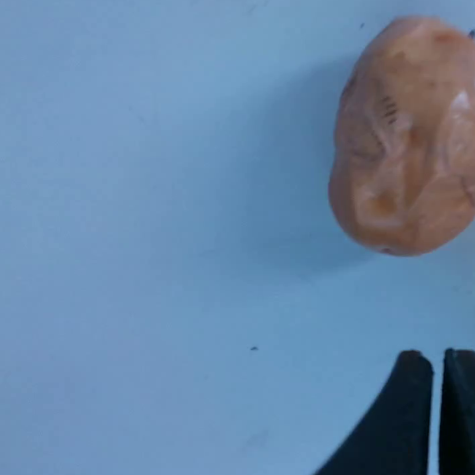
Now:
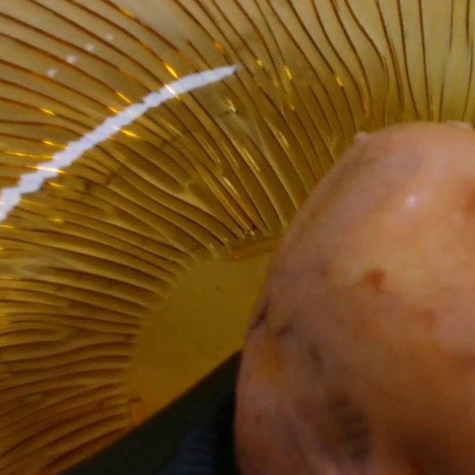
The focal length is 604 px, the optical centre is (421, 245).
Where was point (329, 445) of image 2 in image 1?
moved
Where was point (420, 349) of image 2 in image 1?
moved
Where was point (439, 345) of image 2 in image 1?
moved
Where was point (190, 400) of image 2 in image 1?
on the gripper
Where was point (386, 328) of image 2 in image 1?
moved
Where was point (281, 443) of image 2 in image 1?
moved
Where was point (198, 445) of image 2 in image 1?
on the gripper
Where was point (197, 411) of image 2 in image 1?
on the gripper
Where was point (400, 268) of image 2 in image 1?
moved
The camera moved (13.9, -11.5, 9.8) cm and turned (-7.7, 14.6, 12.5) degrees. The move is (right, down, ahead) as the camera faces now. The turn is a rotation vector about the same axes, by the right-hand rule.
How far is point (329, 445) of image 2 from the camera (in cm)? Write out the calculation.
Match in image 1: it moved, so can't triangulate
Depth ~ 8.0 cm
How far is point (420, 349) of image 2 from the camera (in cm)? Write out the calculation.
Match in image 1: it moved, so can't triangulate
Depth ~ 7.5 cm
